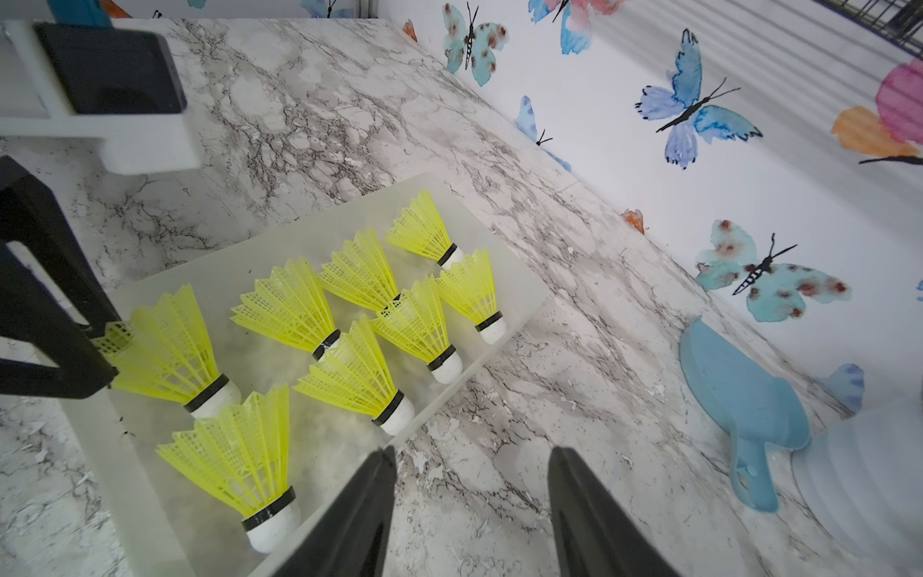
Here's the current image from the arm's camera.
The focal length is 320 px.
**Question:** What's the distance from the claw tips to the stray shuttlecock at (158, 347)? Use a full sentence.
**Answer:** From the end effector fingertips to the stray shuttlecock at (158, 347) it is 17.3 cm.

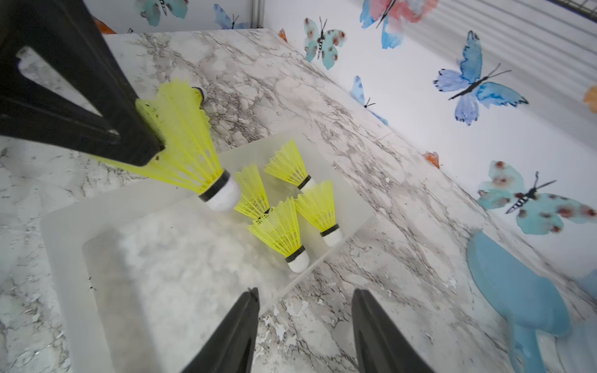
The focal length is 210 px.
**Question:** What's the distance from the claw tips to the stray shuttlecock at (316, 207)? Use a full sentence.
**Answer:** From the end effector fingertips to the stray shuttlecock at (316, 207) it is 17.1 cm.

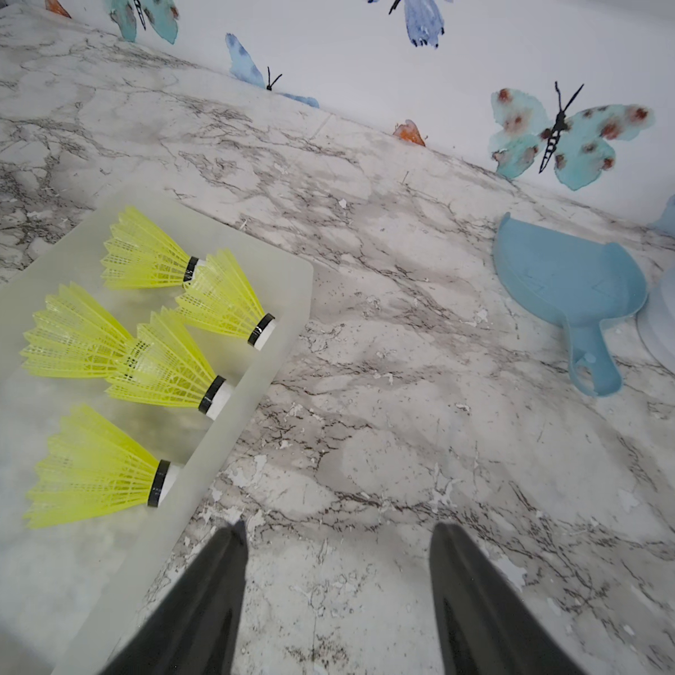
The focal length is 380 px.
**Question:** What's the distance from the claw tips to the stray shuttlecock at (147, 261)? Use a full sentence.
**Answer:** From the end effector fingertips to the stray shuttlecock at (147, 261) it is 25.1 cm.

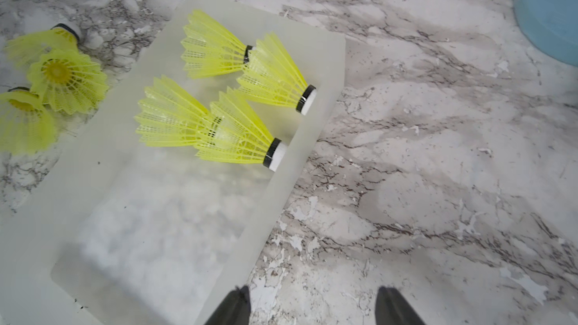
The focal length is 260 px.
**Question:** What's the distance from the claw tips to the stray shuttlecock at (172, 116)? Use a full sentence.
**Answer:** From the end effector fingertips to the stray shuttlecock at (172, 116) it is 18.5 cm.

